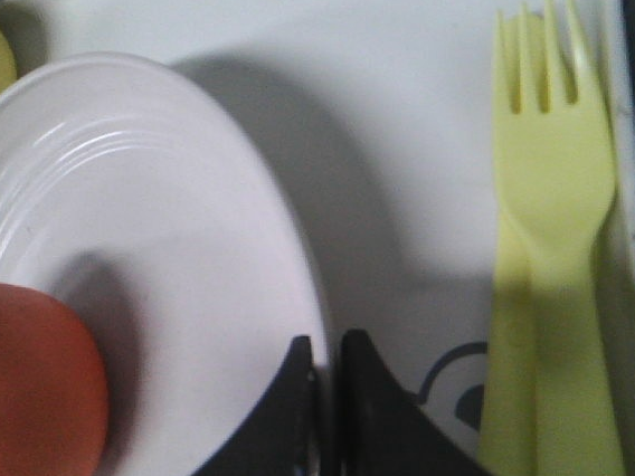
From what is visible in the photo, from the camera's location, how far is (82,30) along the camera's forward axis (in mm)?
235

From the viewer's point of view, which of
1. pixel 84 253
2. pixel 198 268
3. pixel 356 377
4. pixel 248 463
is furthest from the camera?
pixel 84 253

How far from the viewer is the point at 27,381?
0.141m

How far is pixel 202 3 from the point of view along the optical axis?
0.655 feet

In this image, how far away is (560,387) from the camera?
0.367ft

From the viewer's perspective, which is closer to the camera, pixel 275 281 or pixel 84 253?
pixel 275 281

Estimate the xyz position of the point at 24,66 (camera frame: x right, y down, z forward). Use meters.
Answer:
(-0.133, -0.078, 0.252)

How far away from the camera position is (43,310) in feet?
0.523

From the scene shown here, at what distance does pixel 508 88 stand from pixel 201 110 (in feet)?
0.256

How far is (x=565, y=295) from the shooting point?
114 mm

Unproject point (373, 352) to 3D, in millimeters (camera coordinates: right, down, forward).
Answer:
(11, 21, 103)

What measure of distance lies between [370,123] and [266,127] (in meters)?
0.037

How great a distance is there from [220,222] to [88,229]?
0.180 ft

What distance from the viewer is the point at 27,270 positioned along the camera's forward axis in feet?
0.639

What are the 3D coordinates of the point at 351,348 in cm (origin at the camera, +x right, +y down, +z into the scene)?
(0.6, 2.1, 10.5)

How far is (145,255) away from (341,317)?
6.3 centimetres

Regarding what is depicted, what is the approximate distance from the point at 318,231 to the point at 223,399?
0.053 m

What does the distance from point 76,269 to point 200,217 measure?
0.054 metres

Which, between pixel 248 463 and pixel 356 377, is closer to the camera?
pixel 248 463

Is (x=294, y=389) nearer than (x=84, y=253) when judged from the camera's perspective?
Yes

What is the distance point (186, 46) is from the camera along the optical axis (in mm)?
201

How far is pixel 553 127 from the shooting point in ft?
0.397

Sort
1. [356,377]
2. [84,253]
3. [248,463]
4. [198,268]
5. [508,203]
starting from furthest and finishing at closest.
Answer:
[84,253]
[198,268]
[508,203]
[356,377]
[248,463]
